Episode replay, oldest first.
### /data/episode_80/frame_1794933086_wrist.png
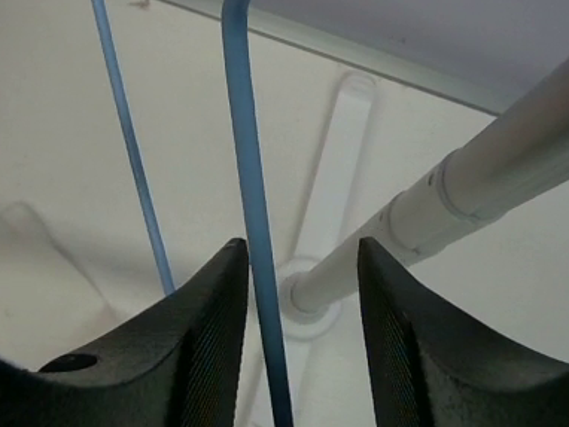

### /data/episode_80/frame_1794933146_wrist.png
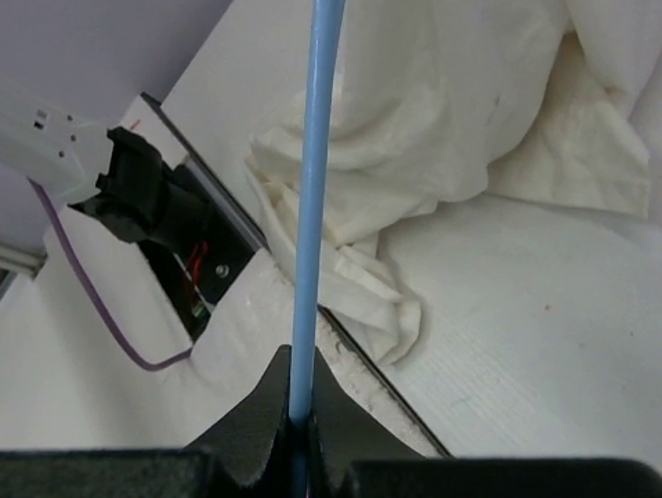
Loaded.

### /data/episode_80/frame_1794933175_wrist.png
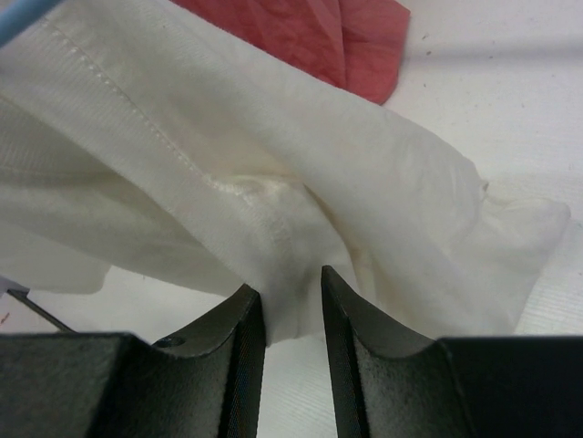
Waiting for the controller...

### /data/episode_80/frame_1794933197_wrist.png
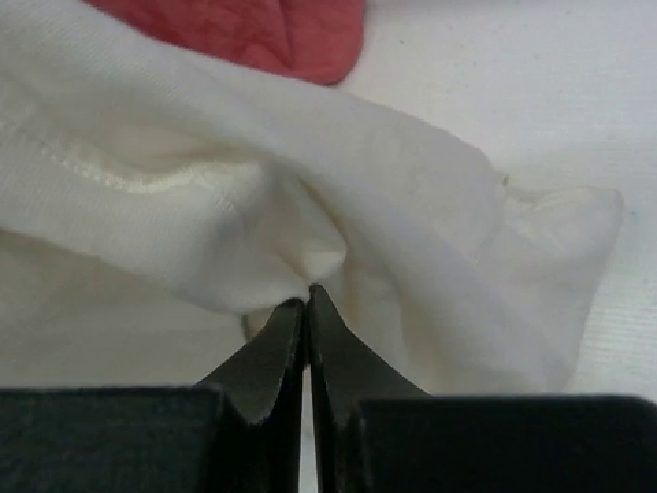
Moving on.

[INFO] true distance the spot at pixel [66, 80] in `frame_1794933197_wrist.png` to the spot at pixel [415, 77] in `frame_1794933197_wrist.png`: 0.349 m
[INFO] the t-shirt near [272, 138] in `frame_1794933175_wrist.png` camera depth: 0.135 m
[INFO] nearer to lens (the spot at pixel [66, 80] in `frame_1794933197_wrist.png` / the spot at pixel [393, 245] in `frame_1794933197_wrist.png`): the spot at pixel [66, 80] in `frame_1794933197_wrist.png`
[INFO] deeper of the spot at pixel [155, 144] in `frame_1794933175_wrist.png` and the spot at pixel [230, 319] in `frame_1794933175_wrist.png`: the spot at pixel [155, 144] in `frame_1794933175_wrist.png`
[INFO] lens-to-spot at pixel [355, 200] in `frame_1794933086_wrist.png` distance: 0.469 m
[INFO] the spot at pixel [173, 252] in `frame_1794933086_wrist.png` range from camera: 0.431 m
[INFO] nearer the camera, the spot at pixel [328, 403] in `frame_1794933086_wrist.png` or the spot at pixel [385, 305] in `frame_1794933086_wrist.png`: the spot at pixel [385, 305] in `frame_1794933086_wrist.png`
